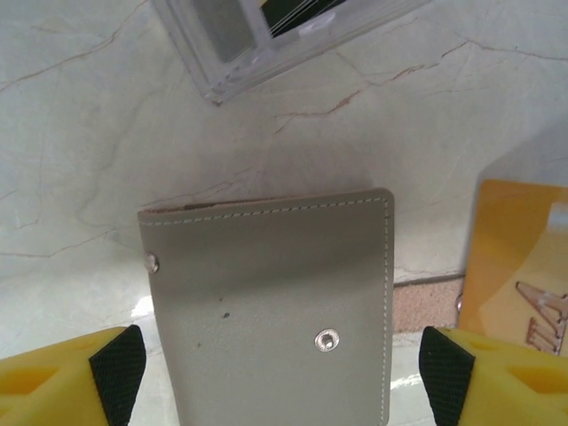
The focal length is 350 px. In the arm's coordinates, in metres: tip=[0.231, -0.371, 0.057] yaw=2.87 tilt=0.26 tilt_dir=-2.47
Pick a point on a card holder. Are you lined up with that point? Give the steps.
Card holder: at (275, 293)
Going straight down, the gripper lands at: (269, 300)
Error right in the image ≈ 0.002 m
Error up in the image ≈ 0.003 m
Image right, in the arm's axes = (cos(yaw), sin(yaw)) = (cos(2.87), sin(2.87)) = (-0.963, 0.268)
Image up, in the arm's axes = (-sin(yaw), cos(yaw)) = (-0.268, -0.963)
Move = error right × image right + error up × image up = 0.002 × (-0.963, 0.268) + 0.003 × (-0.268, -0.963) = (-0.003, -0.002) m
New position = tip + move = (0.231, -0.371) + (-0.003, -0.002) = (0.228, -0.373) m
Distance to move = √((-0.003)² + (-0.002)²) = 0.004 m
Lined up (within 0.02 m)? 0.004 < 0.02, so yes
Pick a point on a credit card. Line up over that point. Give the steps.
Credit card: at (519, 266)
Going straight down, the gripper lands at: (269, 300)
Error right in the image ≈ 0.089 m
Error up in the image ≈ 0.008 m
Image right, in the arm's axes = (cos(yaw), sin(yaw)) = (cos(2.87), sin(2.87)) = (-0.963, 0.268)
Image up, in the arm's axes = (-sin(yaw), cos(yaw)) = (-0.268, -0.963)
Move = error right × image right + error up × image up = 0.089 × (-0.963, 0.268) + 0.008 × (-0.268, -0.963) = (-0.088, 0.016) m
New position = tip + move = (0.231, -0.371) + (-0.088, 0.016) = (0.143, -0.355) m
Distance to move = √((-0.088)² + 0.016²) = 0.089 m
Lined up already (within 0.02 m)? 0.089 ≥ 0.02, so no
